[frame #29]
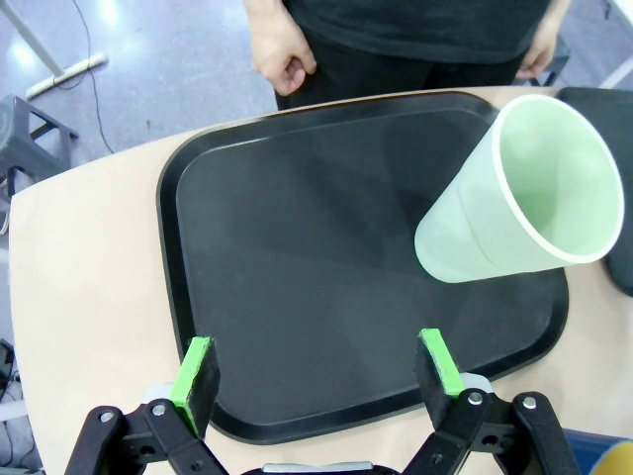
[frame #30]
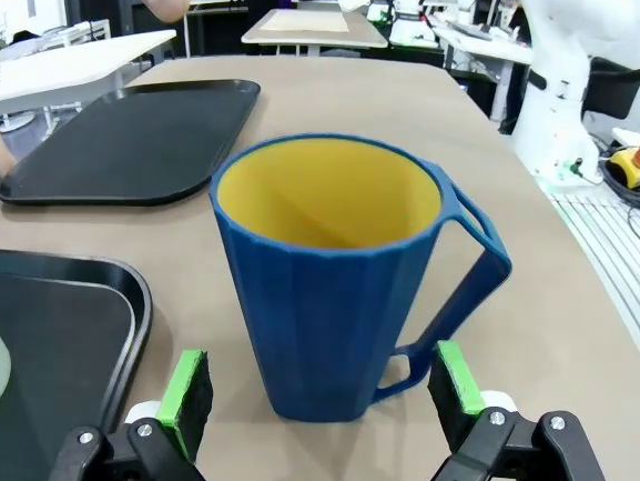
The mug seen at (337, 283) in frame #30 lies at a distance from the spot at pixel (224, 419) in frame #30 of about 11.9 centimeters.
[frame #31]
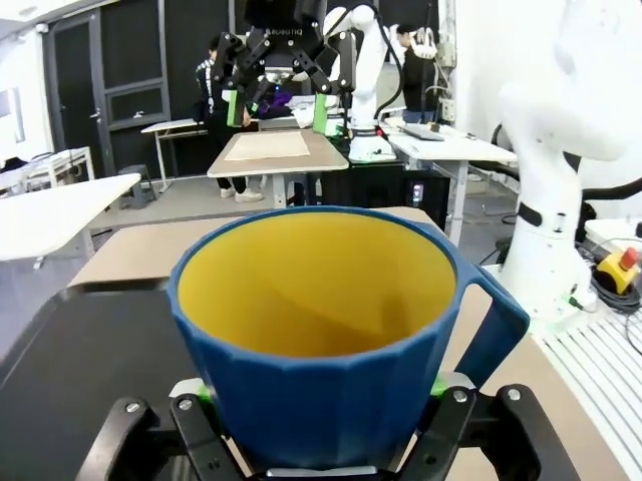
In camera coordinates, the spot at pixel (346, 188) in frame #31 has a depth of 161.6 centimeters.
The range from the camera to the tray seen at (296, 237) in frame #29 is 29.0 centimeters.
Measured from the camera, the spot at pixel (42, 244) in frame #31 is 64.1 centimeters away.
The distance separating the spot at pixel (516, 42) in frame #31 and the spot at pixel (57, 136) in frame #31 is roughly 609.8 centimeters.
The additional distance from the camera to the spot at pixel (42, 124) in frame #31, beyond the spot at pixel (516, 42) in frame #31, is 106.2 centimeters.
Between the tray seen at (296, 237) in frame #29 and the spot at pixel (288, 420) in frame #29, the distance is 14.7 centimeters.
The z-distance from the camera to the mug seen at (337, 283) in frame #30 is 11.0 centimeters.
